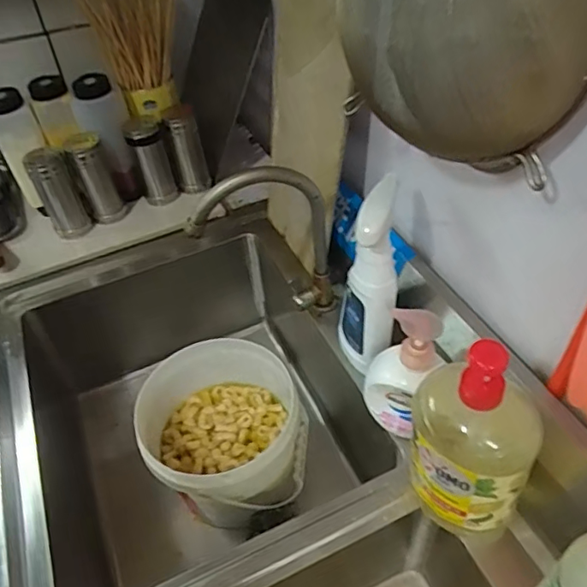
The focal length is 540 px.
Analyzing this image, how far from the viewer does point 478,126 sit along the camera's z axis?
48.6cm

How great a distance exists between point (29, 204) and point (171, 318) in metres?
0.503

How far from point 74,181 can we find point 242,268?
0.452 m

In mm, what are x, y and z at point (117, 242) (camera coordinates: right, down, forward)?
(-402, -116, 1236)

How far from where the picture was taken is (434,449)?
51.0 centimetres

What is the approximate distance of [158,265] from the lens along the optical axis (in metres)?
1.168

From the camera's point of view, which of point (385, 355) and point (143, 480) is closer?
point (385, 355)

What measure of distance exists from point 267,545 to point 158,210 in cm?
95.4

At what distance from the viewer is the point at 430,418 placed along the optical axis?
0.513 m

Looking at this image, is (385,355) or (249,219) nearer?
(385,355)

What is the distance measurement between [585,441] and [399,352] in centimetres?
21.8

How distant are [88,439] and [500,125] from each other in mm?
1062

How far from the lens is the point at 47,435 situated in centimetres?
116.9

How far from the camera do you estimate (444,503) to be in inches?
22.06

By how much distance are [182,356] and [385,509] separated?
0.457m

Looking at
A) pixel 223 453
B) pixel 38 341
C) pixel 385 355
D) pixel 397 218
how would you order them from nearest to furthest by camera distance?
pixel 385 355, pixel 397 218, pixel 223 453, pixel 38 341

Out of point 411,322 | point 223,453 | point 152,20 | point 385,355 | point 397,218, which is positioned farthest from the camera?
point 152,20

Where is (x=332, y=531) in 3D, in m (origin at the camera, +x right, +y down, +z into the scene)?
(0.044, 0.271, 0.616)

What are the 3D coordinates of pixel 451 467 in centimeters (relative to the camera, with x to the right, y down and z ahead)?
(14.5, 16.0, 49.6)

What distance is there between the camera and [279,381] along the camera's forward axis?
1000mm

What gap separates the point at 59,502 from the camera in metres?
1.192

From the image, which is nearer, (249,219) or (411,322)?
(411,322)

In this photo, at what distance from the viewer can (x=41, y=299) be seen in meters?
1.121
